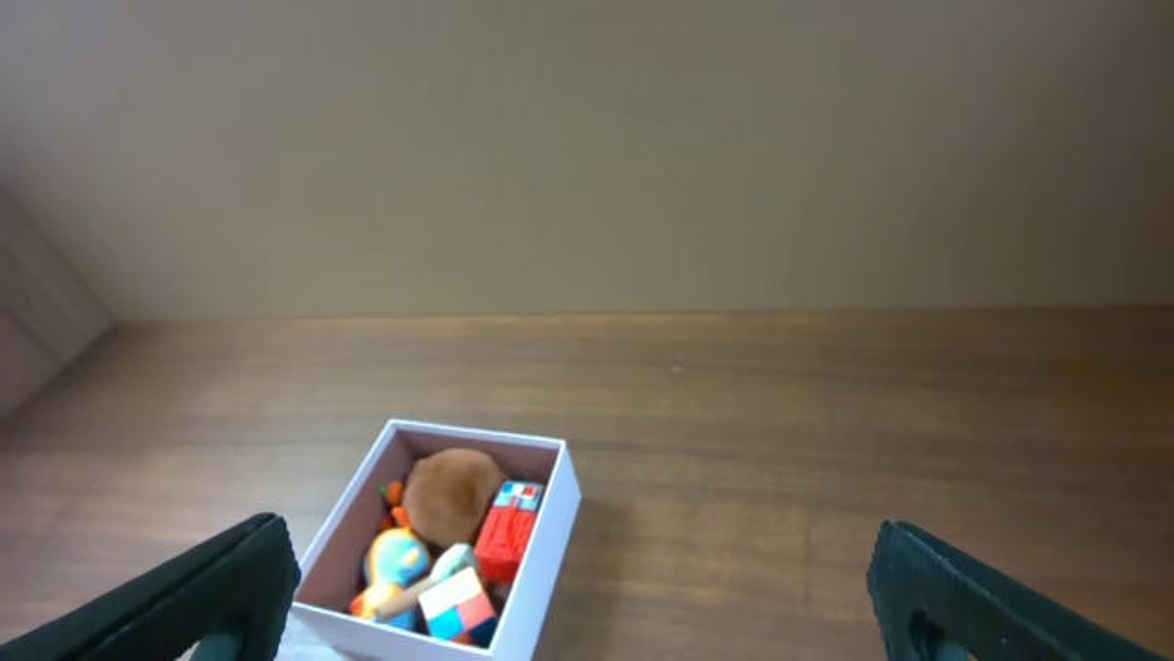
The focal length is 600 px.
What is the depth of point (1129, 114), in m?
0.542
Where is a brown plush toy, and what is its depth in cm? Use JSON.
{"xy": [454, 480], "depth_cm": 54.0}
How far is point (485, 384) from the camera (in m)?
0.748
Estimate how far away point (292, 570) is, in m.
0.097
